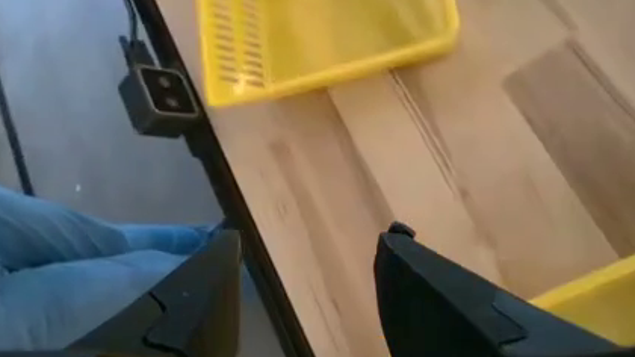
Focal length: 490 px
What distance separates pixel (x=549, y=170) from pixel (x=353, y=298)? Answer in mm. 134
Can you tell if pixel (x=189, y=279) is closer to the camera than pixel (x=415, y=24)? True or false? true
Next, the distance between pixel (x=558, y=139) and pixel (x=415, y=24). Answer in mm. 100
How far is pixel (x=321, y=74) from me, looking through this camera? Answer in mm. 263
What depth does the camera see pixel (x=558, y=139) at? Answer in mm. 261
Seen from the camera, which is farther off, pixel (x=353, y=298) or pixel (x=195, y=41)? pixel (x=195, y=41)
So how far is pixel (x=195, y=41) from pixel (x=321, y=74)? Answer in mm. 161
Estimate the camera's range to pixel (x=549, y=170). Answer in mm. 263
